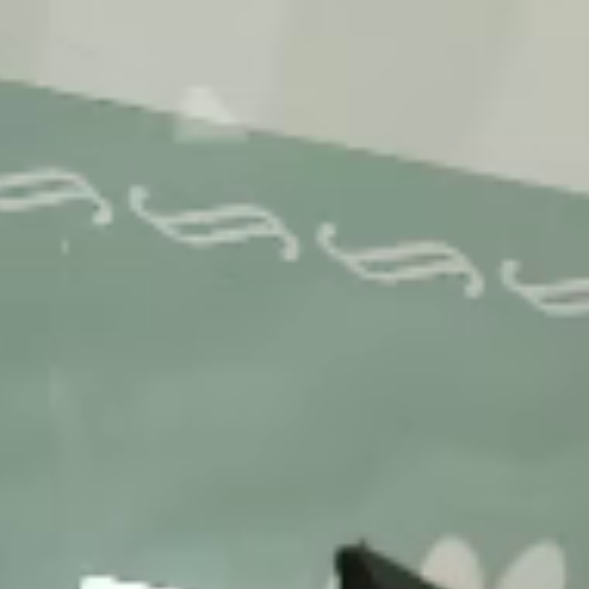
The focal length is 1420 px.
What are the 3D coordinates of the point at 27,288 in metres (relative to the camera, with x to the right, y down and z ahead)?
(-0.049, -0.001, 0.261)

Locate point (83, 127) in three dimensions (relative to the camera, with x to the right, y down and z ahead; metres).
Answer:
(-0.037, -0.030, 0.252)

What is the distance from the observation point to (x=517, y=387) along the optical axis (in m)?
0.284

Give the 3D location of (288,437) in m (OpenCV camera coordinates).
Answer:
(-0.001, 0.028, 0.281)

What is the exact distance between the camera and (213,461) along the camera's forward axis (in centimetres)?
28.1

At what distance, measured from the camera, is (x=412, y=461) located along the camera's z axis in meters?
0.287

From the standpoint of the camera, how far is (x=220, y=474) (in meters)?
0.282

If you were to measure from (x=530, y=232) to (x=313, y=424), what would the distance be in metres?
0.054

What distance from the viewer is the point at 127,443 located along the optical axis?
0.277 metres

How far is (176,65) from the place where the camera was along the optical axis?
250 millimetres

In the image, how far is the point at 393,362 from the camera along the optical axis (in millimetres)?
278

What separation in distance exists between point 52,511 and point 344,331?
0.222 ft

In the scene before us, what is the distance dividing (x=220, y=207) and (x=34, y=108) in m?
0.039

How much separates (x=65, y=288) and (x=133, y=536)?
0.055 metres

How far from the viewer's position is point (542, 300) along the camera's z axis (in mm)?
278

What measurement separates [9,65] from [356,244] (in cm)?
7.2

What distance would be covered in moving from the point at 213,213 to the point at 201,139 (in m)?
0.014

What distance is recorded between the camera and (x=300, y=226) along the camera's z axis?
0.870 ft
